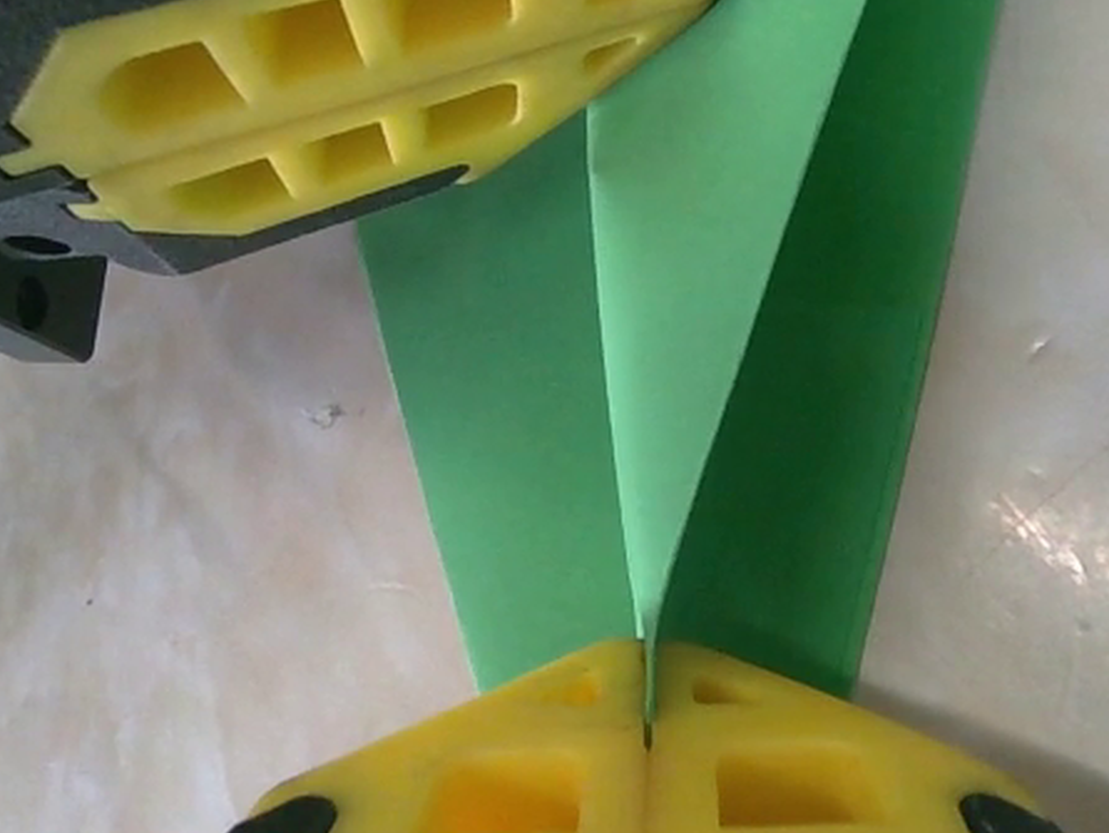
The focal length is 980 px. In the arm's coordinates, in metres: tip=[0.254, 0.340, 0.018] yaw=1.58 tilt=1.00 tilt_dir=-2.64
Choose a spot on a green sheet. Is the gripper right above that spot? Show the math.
Green sheet: at (655, 336)
Going straight down, the gripper lands at: (698, 695)
Error right in the image ≈ 0.005 m, ignoring height (the point only appears left of the landing spot because of the viewpoint)
Error up in the image ≈ 0.034 m
Image right, in the arm's axes = (cos(yaw), sin(yaw)) = (cos(1.58), sin(1.58)) = (-0.009, 1.000)
Image up, in the arm's axes = (-sin(yaw), cos(yaw)) = (-1.000, -0.009)
Move = error right * image right + error up * image up = 0.005 * (-0.009, 1.000) + 0.034 * (-1.000, -0.009) = (-0.034, 0.005) m
New position = tip + move = (0.254, 0.340) + (-0.034, 0.005) = (0.220, 0.345) m
Distance to move = sqrt((-0.034)^2 + 0.005^2) = 0.034 m
Lined up (within 0.02 m)? 0.034 >= 0.02, so no
